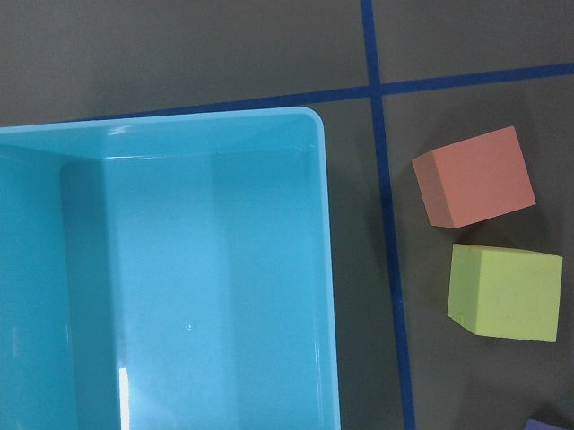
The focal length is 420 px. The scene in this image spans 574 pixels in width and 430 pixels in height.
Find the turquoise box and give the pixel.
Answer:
(328, 268)

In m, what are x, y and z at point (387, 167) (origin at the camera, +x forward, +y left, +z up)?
(0.363, -0.088, 0.043)

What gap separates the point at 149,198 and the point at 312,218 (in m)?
0.145

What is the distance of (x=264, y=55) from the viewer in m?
0.364

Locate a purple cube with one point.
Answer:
(535, 425)

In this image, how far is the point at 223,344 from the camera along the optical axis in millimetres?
367

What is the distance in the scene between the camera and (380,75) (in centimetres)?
36.2

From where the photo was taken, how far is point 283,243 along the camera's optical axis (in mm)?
365

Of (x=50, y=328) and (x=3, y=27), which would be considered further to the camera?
(x=3, y=27)

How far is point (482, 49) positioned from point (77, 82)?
14.04 inches

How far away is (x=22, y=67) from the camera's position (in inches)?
14.57

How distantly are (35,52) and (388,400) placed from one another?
0.442 meters

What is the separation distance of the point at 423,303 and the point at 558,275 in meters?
0.105

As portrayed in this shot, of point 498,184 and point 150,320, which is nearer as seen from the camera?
point 498,184

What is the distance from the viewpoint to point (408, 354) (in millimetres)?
367

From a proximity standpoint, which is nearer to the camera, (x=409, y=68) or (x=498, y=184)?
(x=498, y=184)

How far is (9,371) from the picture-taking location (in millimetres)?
303

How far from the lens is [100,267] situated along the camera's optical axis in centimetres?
36.8

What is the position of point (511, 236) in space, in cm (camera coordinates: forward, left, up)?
(36.2, -19.6, -1.8)
